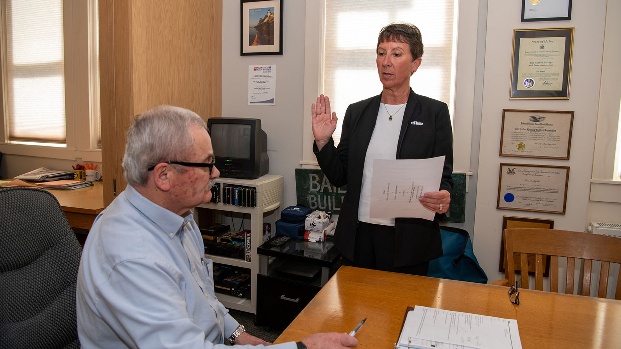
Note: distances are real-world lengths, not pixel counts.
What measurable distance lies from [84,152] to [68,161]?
0.29 meters

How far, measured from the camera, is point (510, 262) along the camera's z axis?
1.55m

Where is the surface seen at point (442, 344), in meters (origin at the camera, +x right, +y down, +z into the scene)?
(0.33, 0.43, 0.93)

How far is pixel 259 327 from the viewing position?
2.58 m

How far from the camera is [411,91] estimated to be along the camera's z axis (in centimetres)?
175

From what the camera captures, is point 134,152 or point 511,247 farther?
point 511,247

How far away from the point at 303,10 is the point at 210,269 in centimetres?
224

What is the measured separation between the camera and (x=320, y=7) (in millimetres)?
2758

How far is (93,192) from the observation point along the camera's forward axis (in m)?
2.94

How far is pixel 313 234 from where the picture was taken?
2660mm

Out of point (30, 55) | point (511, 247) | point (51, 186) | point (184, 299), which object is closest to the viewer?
point (184, 299)

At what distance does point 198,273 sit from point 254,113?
208cm

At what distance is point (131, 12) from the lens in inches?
88.0

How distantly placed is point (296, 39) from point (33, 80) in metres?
3.32

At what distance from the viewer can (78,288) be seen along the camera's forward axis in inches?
36.9

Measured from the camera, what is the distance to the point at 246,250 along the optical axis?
2.66m

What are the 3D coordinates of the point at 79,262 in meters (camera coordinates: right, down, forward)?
(-0.66, 0.25, 1.06)

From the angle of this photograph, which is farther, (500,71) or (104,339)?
(500,71)

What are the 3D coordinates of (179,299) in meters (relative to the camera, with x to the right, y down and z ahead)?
(-0.31, 0.30, 0.88)

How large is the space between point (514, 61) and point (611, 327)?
70.4 inches

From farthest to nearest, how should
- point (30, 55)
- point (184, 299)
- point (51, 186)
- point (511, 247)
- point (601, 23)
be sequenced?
point (30, 55) > point (51, 186) > point (601, 23) > point (511, 247) > point (184, 299)

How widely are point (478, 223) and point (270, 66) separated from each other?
195cm

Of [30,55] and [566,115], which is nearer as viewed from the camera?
[566,115]
